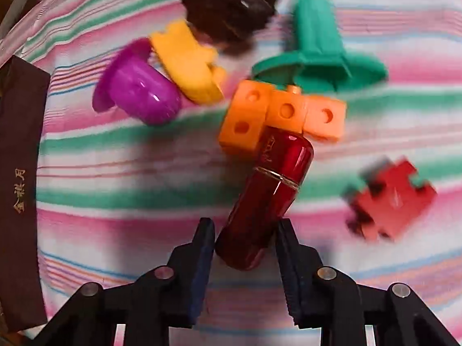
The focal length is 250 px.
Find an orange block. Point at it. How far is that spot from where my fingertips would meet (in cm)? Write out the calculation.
Where the fingertips would meet: at (245, 227), depth: about 12.9 cm
Orange block: at (244, 123), depth: about 11.7 cm
Ahead = object depth - fingertip depth = 11.7 - 12.9 = -1.2 cm
Right of the fingertips: about -0.1 cm
Down from the fingertips: about -5.3 cm
Distance = sqrt(ahead^2 + right^2 + down^2) = sqrt((-1.2)^2 + (-0.1)^2 + (-5.3)^2) = 5.4 cm
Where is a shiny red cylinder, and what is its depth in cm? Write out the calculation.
Pixel: (285, 156)
Edge pixels: (243, 191), (287, 210)
Apparent span = sqrt((287 - 243)^2 + (210 - 191)^2) = 48 px
True span: about 2.1 cm
Distance = focal length * true span / apparent span = 250 * 2.1 / 48 = 10.9 cm
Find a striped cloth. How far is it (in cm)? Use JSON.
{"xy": [439, 36], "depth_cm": 12.4}
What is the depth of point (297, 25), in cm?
11.7
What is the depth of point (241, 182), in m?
0.134
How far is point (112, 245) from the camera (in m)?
0.141
